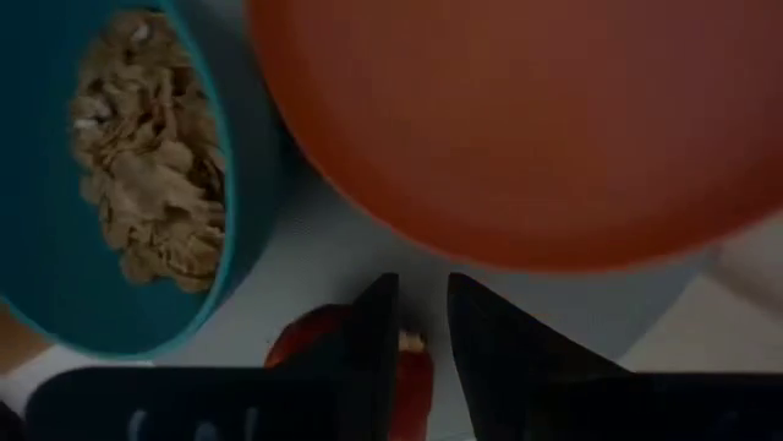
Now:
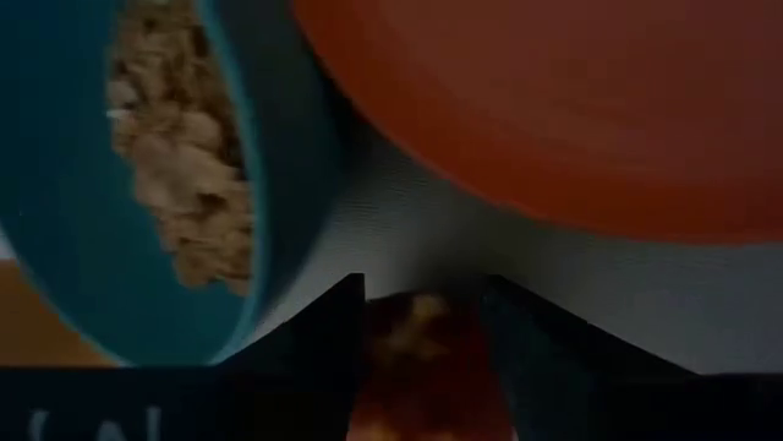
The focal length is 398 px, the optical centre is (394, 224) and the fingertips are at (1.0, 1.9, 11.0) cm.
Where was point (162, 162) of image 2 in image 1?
[135, 176]
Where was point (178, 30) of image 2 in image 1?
[158, 66]
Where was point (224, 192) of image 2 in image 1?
[189, 206]
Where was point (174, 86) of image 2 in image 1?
[149, 111]
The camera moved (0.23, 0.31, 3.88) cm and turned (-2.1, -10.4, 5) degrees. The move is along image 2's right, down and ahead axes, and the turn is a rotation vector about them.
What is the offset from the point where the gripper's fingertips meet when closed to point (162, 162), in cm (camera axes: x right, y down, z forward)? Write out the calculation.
Same point in image 1: (135, 176)
Lens distortion: small
Corrected for the turn = (135, 176) rotated by (2.1, 10.4, -5) degrees = (224, 184)
Parallax in x = 224 - 162 = 62 px
Pixels from centre = 224 - 394 = -170 px
Depth = (focal length × move right - pixels from centre × move ahead) / parallax = (398 × 0.23 - (-170) × 3.88) / 62 = (91.54 - (-659.6)) / 62 = 751.14 / 62 = 12.1 cm
Right of the camera = (x - centre x) × depth / focal length = (162 - 394) × 12.1 / 398 = -7.1 cm
Down from the camera = (y - centre y) × depth / focal length = (162 - 224) × 12.1 / 398 = -1.9 cm
Offset = (right, down, depth) - fingertips = (-7.1, -1.9, 12.1) - (1.0, 1.9, 11.0) = (-8.1, -3.8, 1.1) cm
If I closed now, would that point be between the fingertips? no
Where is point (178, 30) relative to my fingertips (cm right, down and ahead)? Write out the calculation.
Same point in image 1: (158, 66)
Lens distortion: small
Corrected for the turn = (158, 66) rotated by (2.1, 10.4, -5) degrees = (232, 80)
Parallax in x = 232 - 178 = 54 px
Pixels from centre = 232 - 394 = -162 px
Depth = (focal length × move right - pixels from centre × move ahead) / parallax = (398 × 0.23 - (-162) × 3.88) / 54 = (91.54 - (-628.56)) / 54 = 720.1 / 54 = 13.3 cm
Right of the camera = (x - centre x) × depth / focal length = (178 - 394) × 13.3 / 398 = -7.2 cm
Down from the camera = (y - centre y) × depth / focal length = (30 - 224) × 13.3 / 398 = -6.5 cm
Offset = (right, down, depth) - fingertips = (-7.2, -6.5, 13.3) - (1.0, 1.9, 11.0) = (-8.2, -8.4, 2.3) cm
If I closed now, would that point be between the fingertips? no
